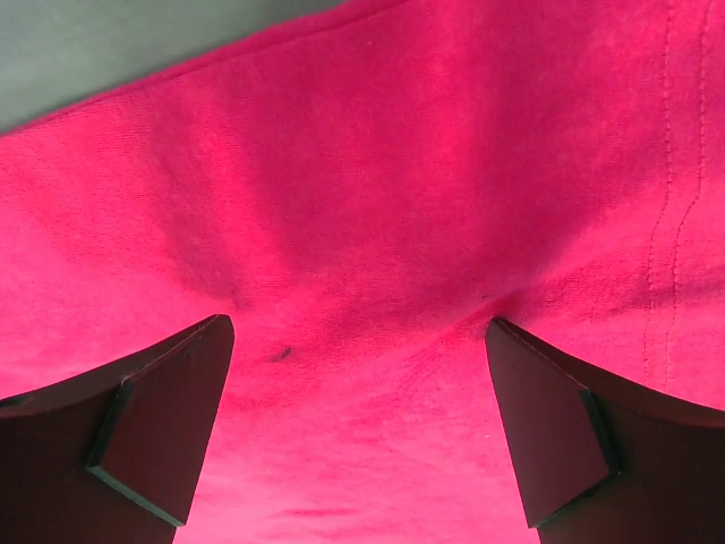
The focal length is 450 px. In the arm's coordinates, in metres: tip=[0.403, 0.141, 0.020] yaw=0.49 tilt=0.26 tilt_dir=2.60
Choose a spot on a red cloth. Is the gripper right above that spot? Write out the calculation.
Red cloth: at (376, 176)
Going straight down, the gripper lands at: (355, 325)
Offset right in the image ≈ 0.005 m
Offset up in the image ≈ 0.054 m
Image right, in the arm's axes = (cos(yaw), sin(yaw)) = (cos(0.49), sin(0.49)) = (0.882, 0.471)
Image up, in the arm's axes = (-sin(yaw), cos(yaw)) = (-0.471, 0.882)
Move = offset right × image right + offset up × image up = 0.005 × (0.882, 0.471) + 0.054 × (-0.471, 0.882) = (-0.021, 0.050) m
Target = tip + move = (0.403, 0.141) + (-0.021, 0.050) = (0.382, 0.191) m
Length of the move = √((-0.021)² + 0.050²) = 0.054 m
Lined up (within 0.02 m)? 0.054 ≥ 0.02, so no
